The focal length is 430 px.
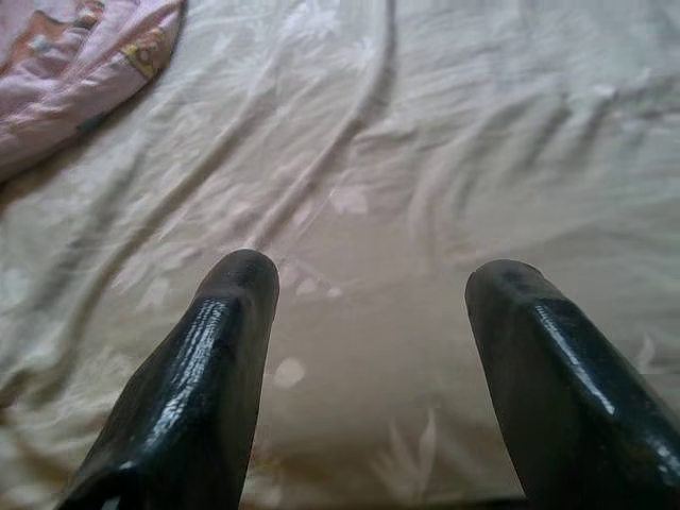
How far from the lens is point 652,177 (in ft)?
1.036

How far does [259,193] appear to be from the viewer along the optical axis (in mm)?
382

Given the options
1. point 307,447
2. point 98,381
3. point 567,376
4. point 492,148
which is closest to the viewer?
point 567,376

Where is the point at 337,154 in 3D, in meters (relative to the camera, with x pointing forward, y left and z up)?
(0.390, 0.002, 0.091)

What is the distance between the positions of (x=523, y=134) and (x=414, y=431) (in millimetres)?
258

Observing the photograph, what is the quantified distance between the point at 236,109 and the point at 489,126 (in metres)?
0.257

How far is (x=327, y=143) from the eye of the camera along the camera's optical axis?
0.399m

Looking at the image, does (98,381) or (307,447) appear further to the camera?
(98,381)

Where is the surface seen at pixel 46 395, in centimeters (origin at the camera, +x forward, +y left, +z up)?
(31.3, 21.6, -10.5)

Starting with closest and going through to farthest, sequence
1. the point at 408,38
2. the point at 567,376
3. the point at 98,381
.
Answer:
1. the point at 567,376
2. the point at 98,381
3. the point at 408,38

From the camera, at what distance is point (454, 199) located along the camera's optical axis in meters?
0.339

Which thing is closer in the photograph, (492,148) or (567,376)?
(567,376)

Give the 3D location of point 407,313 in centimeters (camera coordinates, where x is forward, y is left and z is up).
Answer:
(29.6, -4.7, -4.2)

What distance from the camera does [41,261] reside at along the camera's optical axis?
380 mm

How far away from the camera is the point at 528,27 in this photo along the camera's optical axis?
0.441 meters

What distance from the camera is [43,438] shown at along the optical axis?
298 mm

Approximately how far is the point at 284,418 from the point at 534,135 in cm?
30.0

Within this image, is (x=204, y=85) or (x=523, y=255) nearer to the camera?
(x=523, y=255)

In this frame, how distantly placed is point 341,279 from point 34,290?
0.869 ft

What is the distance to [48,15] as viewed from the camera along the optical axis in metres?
0.606

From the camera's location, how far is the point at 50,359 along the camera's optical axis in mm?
327

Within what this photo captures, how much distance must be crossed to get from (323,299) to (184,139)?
0.249 m

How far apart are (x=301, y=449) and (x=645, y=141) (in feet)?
1.143
